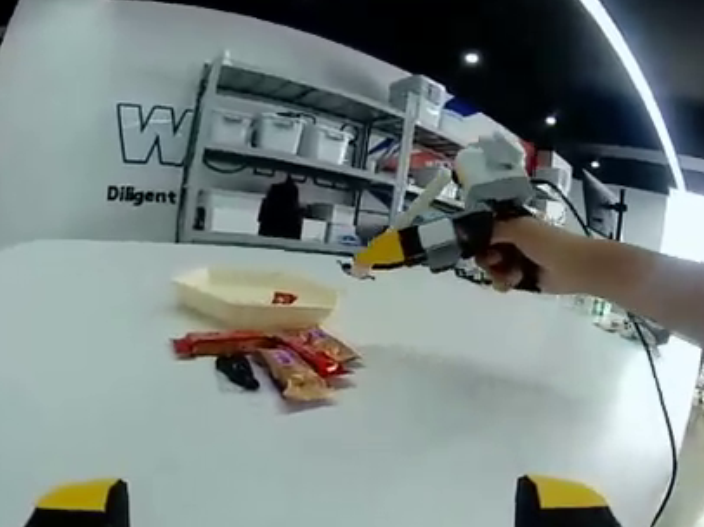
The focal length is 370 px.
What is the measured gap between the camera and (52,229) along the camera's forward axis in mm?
1892

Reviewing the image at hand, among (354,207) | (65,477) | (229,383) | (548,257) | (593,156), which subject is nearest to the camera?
(65,477)

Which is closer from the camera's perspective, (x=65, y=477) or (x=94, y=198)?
(x=65, y=477)

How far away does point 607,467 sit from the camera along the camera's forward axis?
19.1 centimetres

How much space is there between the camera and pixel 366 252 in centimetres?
34.9

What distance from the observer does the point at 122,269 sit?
1.866 ft

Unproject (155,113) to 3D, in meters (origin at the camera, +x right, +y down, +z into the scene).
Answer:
(-1.363, -1.141, 2.212)

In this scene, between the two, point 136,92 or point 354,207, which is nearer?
point 136,92

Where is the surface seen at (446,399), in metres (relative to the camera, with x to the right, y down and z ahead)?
(0.080, 0.109, 0.280)

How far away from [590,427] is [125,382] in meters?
0.386

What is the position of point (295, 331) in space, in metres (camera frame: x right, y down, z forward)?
(-0.058, 0.070, 0.369)

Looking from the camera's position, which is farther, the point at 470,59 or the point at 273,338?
the point at 470,59

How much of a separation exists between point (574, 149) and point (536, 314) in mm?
4773

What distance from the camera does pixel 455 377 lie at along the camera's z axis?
13.11 inches

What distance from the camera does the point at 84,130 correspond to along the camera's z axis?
1.912m

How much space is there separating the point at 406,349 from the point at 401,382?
9.7cm

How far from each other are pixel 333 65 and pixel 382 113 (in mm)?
711

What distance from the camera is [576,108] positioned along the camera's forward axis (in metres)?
3.533

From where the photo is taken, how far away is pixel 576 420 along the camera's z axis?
268 mm

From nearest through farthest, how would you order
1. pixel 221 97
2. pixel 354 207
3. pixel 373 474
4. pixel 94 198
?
pixel 373 474
pixel 94 198
pixel 221 97
pixel 354 207

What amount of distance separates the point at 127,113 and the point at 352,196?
1.929m

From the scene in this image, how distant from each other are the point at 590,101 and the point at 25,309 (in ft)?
15.391

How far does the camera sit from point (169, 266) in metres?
0.657
